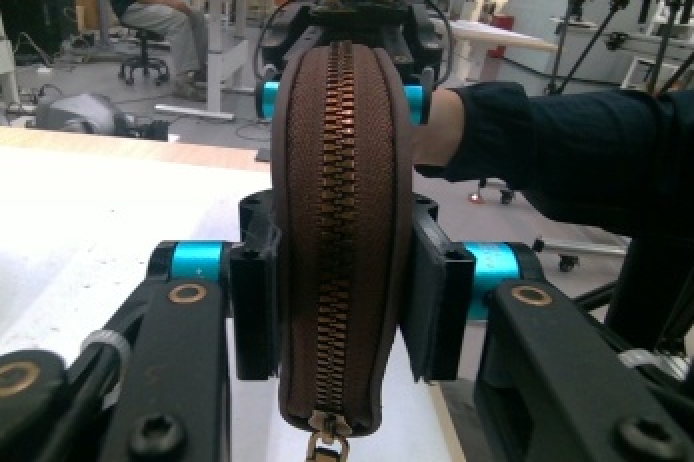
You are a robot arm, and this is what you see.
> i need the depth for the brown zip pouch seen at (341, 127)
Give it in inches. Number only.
3.3
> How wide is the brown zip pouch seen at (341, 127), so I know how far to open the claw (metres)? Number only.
0.025
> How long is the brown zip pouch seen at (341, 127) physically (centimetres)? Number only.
8.7
